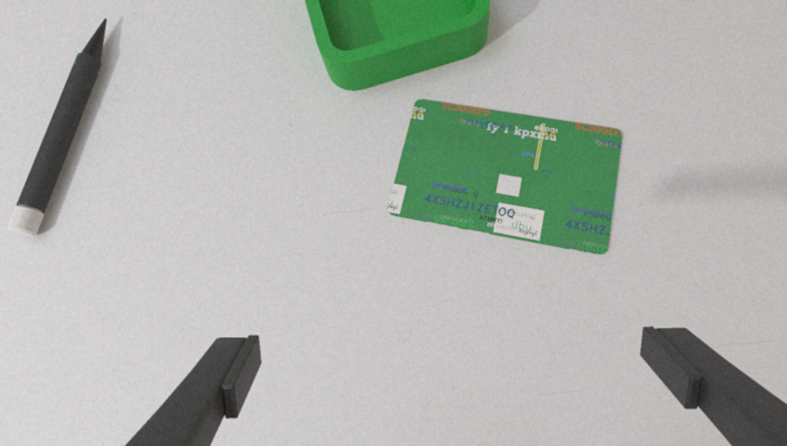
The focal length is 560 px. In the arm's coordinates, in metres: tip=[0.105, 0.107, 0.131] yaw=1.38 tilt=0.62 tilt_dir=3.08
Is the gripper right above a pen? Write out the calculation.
Pen: at (58, 137)
Going straight down, the gripper lands at: (453, 376)
Gap right in the image ≈ -0.166 m
Gap up in the image ≈ 0.103 m
Image right, in the arm's axes = (cos(yaw), sin(yaw)) = (cos(1.38), sin(1.38)) = (0.190, 0.982)
Image up, in the arm's axes = (-sin(yaw), cos(yaw)) = (-0.982, 0.190)
Move = gap right × image right + gap up × image up = -0.166 × (0.190, 0.982) + 0.103 × (-0.982, 0.190) = (-0.133, -0.143) m
Goal = tip + move = (0.105, 0.107) + (-0.133, -0.143) = (-0.028, -0.036) m
Length of the move = √((-0.133)² + (-0.143)²) = 0.195 m
Lined up (within 0.02 m)? 0.195 ≥ 0.02, so no
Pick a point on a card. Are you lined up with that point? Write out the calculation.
Card: at (509, 175)
Going straight down, the gripper lands at: (453, 376)
Gap right in the image ≈ 0.026 m
Gap up in the image ≈ 0.077 m
Image right, in the arm's axes = (cos(yaw), sin(yaw)) = (cos(1.38), sin(1.38)) = (0.190, 0.982)
Image up, in the arm's axes = (-sin(yaw), cos(yaw)) = (-0.982, 0.190)
Move = gap right × image right + gap up × image up = 0.026 × (0.190, 0.982) + 0.077 × (-0.982, 0.190) = (-0.071, 0.040) m
Goal = tip + move = (0.105, 0.107) + (-0.071, 0.040) = (0.034, 0.147) m
Length of the move = √((-0.071)² + 0.040²) = 0.081 m
Lined up (within 0.02 m)? 0.081 ≥ 0.02, so no
